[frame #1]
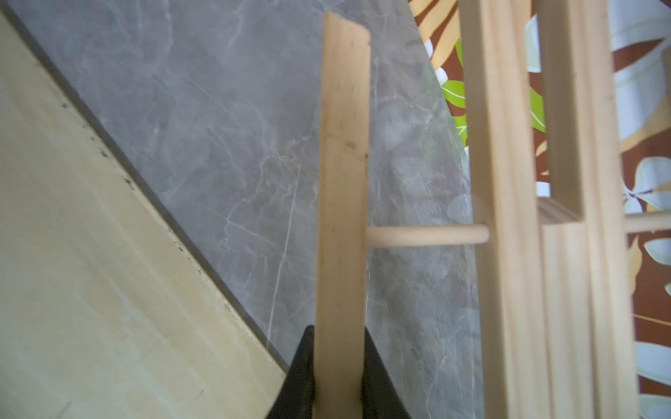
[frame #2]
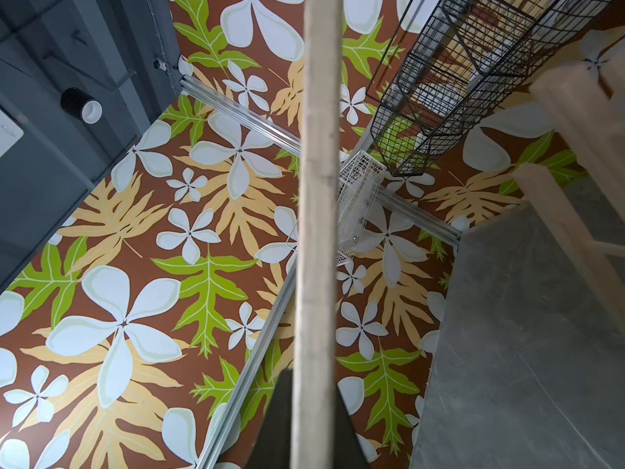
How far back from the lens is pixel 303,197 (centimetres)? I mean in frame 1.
Pixel 303,197 sits about 20.1 centimeters away.

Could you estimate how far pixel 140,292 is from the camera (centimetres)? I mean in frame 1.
12.9 centimeters.

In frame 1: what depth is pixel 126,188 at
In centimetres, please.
Estimated at 13.1 centimeters.

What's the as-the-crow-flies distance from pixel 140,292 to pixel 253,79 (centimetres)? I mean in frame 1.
About 15.8 centimeters apart.

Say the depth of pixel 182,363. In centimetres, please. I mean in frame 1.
About 13.6 centimeters from the camera.

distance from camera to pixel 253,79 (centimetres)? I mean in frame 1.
About 18.8 centimeters from the camera.

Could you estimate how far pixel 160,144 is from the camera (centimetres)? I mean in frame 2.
It's about 71.6 centimeters away.

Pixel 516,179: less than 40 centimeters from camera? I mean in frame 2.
Yep.

